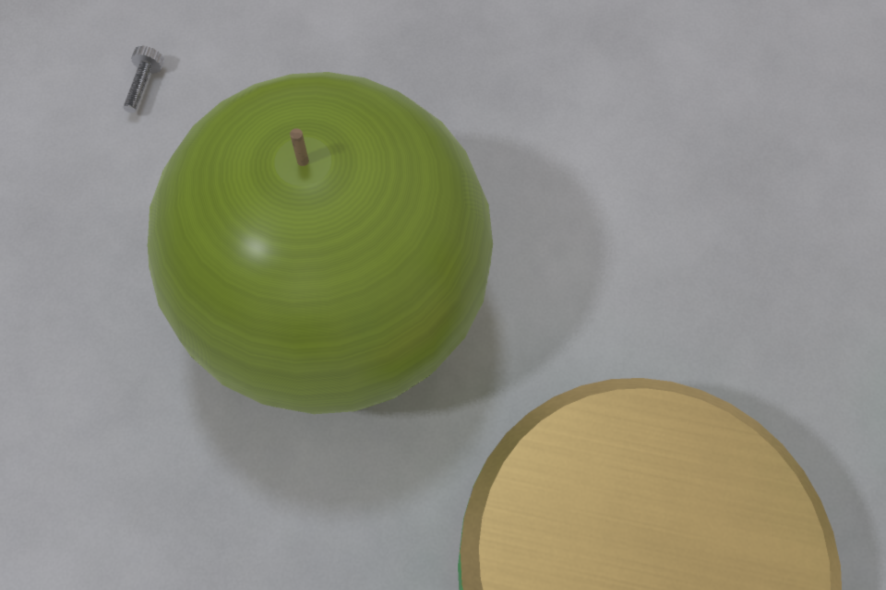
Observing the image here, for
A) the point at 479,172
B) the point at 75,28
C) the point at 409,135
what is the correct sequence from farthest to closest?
the point at 75,28 > the point at 479,172 > the point at 409,135

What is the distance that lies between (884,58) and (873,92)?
0.015 meters

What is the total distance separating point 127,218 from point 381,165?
114mm

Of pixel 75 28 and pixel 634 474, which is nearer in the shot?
pixel 634 474

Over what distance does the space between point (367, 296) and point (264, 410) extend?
0.245ft

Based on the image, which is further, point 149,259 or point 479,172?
point 479,172

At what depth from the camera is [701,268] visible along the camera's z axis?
27.1 cm

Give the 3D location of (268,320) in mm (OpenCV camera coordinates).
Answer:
(-37, 5, 194)

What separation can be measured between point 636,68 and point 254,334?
0.550 ft

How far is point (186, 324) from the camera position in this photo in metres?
0.205

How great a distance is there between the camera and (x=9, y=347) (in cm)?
26.0

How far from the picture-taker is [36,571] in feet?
0.773

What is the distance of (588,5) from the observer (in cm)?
31.1

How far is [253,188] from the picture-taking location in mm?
194

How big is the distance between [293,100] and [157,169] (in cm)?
9.7

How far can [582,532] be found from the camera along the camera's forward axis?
0.206 m

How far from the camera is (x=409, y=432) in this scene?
0.251 metres

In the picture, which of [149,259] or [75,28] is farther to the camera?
[75,28]

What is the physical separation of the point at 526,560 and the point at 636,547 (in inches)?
0.97

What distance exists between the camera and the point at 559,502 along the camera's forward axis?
0.208m

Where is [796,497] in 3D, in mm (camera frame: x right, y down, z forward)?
(80, 46, 209)

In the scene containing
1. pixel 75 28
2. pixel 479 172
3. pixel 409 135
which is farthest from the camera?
pixel 75 28

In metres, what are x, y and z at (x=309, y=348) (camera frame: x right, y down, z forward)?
(-0.028, 0.011, 0.197)
